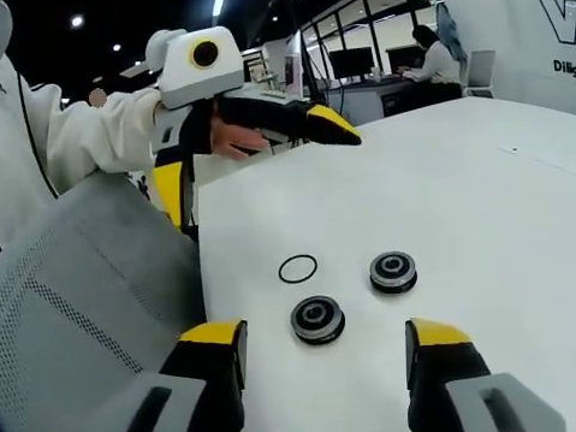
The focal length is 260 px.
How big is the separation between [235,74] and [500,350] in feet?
1.03

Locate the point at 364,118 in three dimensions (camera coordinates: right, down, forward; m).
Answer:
(0.708, -0.915, 2.181)

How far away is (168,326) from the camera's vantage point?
0.23 m

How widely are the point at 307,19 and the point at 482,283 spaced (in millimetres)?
5639

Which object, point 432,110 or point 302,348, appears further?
point 432,110

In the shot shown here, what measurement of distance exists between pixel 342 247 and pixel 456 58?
243.7 cm

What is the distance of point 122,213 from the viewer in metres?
0.28

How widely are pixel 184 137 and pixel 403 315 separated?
0.23 metres

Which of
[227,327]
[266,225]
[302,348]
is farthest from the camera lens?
[266,225]

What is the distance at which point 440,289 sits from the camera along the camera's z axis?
0.611 ft

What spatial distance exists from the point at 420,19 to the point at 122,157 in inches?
160.41

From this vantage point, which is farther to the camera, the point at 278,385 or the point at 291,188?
the point at 291,188

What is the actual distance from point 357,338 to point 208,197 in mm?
467

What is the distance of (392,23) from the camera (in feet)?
9.59

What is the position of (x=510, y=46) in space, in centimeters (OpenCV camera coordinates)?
(185.1, -145.3, 115.1)

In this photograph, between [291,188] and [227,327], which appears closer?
[227,327]

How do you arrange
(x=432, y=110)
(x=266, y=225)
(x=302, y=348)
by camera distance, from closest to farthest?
(x=302, y=348) < (x=266, y=225) < (x=432, y=110)

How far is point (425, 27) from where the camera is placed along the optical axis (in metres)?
1.51

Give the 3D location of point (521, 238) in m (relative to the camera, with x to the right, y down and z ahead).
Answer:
(0.244, 0.029, 0.185)

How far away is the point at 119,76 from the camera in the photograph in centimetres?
364.5

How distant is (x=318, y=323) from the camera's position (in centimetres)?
18.4

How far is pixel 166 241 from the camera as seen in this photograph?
33.2cm

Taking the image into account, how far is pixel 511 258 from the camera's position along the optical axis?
0.568 ft
